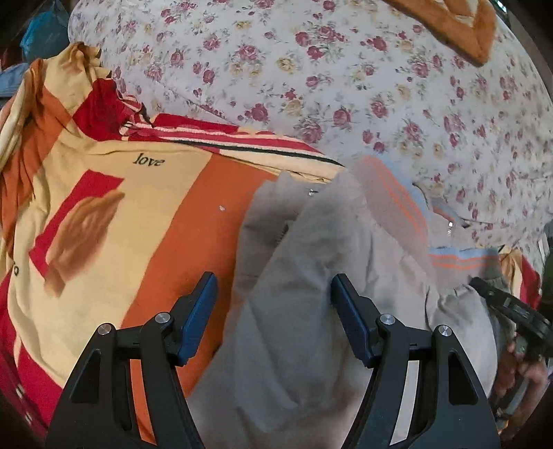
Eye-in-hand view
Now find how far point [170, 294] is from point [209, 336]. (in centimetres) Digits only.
4.4
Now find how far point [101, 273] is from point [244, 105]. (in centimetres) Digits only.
26.1
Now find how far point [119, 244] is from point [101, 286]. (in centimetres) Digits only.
4.1
